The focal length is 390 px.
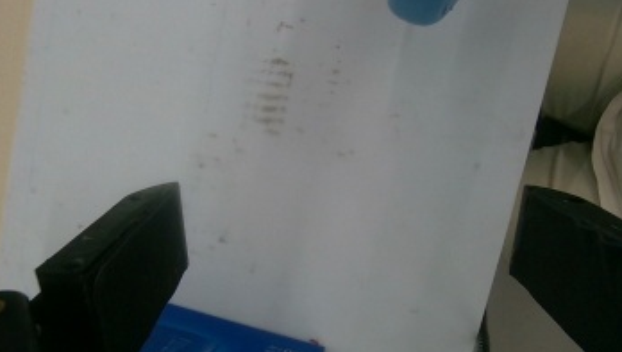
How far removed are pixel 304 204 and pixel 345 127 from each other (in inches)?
3.24

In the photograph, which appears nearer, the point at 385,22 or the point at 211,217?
the point at 385,22

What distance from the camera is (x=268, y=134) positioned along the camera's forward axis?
36.9 cm

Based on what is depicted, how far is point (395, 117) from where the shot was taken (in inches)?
14.00

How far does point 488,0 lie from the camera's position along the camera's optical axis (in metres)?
0.338

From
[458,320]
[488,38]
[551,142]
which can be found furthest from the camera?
[551,142]

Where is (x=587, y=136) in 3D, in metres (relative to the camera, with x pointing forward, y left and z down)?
(0.511, -0.365, -0.052)

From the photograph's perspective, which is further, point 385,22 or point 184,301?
point 184,301

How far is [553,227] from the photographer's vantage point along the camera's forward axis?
0.080 m

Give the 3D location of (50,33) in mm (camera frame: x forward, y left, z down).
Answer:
(390, 264, -145)

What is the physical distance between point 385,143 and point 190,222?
0.673 feet

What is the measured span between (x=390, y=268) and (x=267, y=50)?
236 millimetres

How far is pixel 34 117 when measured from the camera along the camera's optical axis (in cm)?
39.9

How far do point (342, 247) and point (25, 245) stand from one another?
13.32 inches

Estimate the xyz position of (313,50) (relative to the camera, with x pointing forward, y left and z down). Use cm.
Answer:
(35.8, -0.2, -11.6)

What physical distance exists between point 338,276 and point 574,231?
0.313 meters

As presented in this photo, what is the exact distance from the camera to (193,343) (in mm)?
337

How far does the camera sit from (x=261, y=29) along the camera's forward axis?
0.362 m

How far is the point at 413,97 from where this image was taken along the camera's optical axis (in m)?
0.352

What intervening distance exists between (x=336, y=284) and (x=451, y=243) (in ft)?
0.375

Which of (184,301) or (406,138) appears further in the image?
(184,301)

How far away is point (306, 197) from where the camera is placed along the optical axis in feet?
1.216

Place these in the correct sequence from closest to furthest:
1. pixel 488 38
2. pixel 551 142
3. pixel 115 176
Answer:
pixel 488 38 < pixel 115 176 < pixel 551 142
